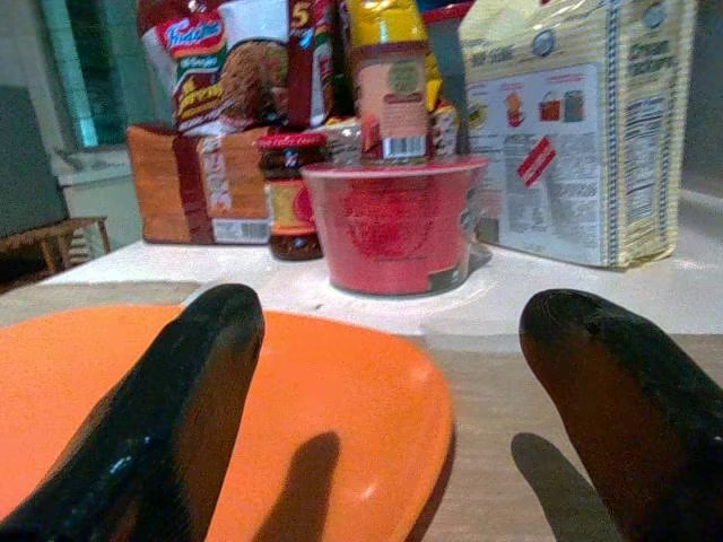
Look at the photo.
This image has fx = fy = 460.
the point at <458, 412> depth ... 173 millimetres.
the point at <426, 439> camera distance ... 140 millimetres.
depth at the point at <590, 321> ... 79 millimetres.
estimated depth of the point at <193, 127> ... 437 millimetres.
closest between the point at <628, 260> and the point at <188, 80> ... The point at <628, 260>.
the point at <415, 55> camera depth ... 302 millimetres.
